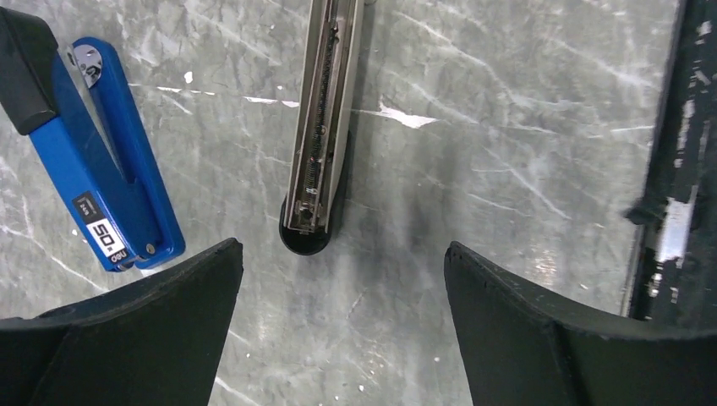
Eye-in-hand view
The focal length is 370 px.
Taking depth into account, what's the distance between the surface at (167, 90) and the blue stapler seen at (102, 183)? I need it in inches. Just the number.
2.8
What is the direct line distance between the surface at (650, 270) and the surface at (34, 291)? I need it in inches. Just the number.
14.5
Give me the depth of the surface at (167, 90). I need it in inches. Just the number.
8.9
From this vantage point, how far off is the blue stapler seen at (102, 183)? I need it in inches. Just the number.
7.5
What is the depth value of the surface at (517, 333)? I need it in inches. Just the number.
3.2
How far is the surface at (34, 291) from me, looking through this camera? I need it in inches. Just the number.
9.6
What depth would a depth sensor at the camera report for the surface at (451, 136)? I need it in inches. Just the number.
7.6
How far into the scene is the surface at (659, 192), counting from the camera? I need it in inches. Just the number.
6.8
